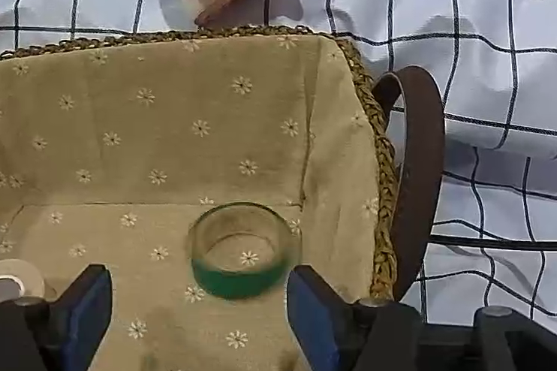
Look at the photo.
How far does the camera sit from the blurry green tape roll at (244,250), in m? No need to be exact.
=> 0.26 meters.
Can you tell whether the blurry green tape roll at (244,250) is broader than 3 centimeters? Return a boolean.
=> True
